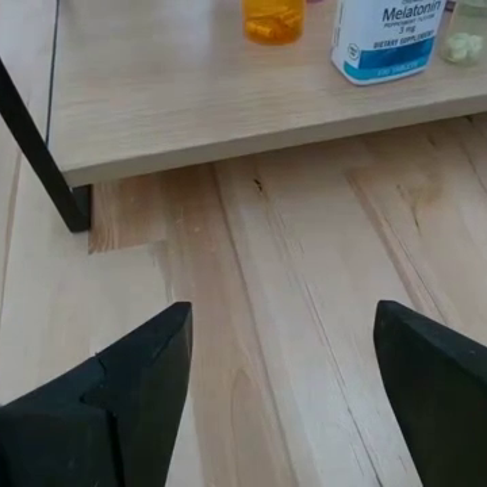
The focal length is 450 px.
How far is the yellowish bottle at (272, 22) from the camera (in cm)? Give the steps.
Actual size ~ 3.7 cm
Edge pixels: (244, 22), (303, 22)
Apparent size = 303 - 244 = 59 px
Distance from the camera = focal length * actual size / apparent size = 450 * 3.7 / 59 = 28.2 cm
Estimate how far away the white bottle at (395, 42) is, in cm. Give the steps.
Actual size ~ 5.2 cm
Edge pixels: (333, 42), (433, 42)
Apparent size = 433 - 333 = 100 px
Distance from the camera = focal length * actual size / apparent size = 450 * 5.2 / 100 = 23.4 cm
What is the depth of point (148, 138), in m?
0.228
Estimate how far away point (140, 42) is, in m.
0.286
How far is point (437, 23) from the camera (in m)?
0.220
